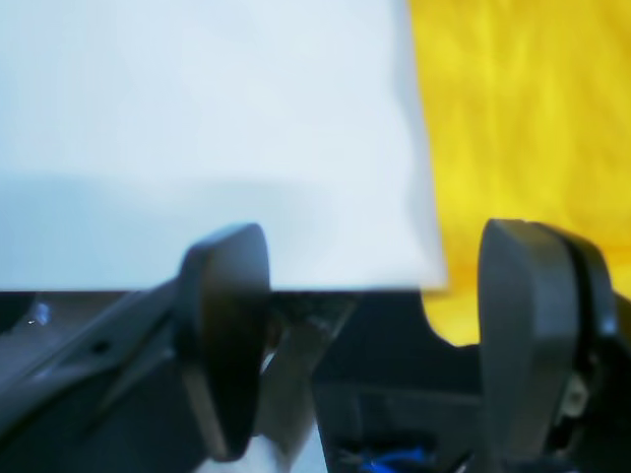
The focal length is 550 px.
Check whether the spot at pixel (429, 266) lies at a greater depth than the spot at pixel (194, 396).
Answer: Yep
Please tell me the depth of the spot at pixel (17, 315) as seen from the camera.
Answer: Approximately 48.1 inches
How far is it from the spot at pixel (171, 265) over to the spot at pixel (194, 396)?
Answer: Approximately 6.0 inches
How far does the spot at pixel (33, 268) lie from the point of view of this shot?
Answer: Approximately 11.1 inches
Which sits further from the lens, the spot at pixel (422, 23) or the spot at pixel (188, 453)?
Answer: The spot at pixel (422, 23)
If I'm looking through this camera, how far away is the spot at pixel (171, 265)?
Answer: Approximately 9.4 inches
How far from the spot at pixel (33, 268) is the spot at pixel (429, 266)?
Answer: Approximately 7.8 inches
